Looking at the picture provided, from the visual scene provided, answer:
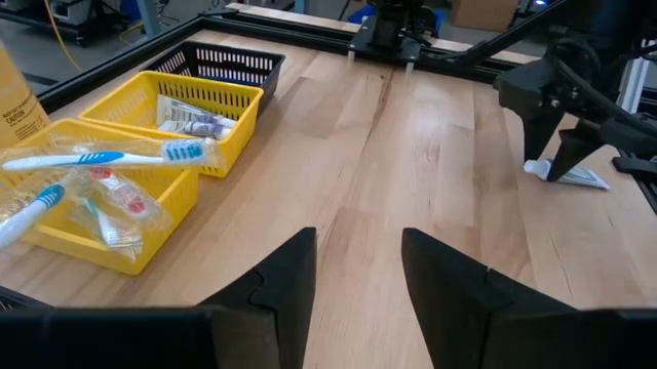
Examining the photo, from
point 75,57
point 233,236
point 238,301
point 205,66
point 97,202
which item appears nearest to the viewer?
point 238,301

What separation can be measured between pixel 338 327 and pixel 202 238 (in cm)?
14.2

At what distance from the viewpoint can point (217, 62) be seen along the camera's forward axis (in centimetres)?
48.6

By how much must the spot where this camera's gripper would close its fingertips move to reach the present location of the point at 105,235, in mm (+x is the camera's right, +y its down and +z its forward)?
(-157, 12, 105)

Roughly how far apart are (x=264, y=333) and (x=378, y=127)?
416 millimetres

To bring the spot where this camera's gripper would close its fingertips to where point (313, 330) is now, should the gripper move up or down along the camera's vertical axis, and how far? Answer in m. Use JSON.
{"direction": "down", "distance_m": 0.086}

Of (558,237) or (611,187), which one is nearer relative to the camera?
(558,237)

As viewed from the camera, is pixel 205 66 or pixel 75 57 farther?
pixel 75 57

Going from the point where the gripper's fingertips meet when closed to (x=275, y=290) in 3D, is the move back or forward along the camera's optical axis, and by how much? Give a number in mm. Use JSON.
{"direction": "back", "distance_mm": 44}

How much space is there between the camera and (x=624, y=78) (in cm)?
48.5

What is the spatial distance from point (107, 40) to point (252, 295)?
10.824 ft

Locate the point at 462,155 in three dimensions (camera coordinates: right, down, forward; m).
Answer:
(0.166, -0.041, 0.420)

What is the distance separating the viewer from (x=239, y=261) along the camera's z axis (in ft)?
0.923

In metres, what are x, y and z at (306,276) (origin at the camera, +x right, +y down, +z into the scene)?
(-0.006, 0.023, 0.086)

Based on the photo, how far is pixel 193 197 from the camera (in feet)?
1.016

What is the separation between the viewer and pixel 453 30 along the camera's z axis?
335.7cm

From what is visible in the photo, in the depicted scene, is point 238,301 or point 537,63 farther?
point 537,63

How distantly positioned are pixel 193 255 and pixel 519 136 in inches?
17.38

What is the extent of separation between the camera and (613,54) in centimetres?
30.0

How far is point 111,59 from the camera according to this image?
0.491 m

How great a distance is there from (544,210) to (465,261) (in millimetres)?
343

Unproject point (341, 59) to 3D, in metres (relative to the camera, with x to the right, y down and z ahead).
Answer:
(0.018, -0.232, 0.603)

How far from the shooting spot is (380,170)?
384mm

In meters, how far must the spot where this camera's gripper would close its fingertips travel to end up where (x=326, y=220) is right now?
0.214

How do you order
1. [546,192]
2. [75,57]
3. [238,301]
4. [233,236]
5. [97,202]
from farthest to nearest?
[75,57]
[546,192]
[233,236]
[97,202]
[238,301]

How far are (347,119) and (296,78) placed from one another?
13.7cm

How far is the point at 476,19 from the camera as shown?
3.346 metres
